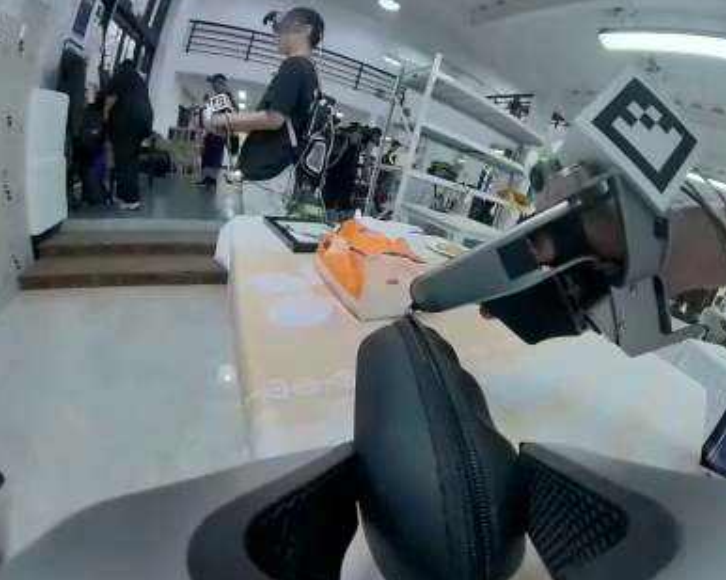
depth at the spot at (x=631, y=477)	5 centimetres
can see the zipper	yes
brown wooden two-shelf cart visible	no
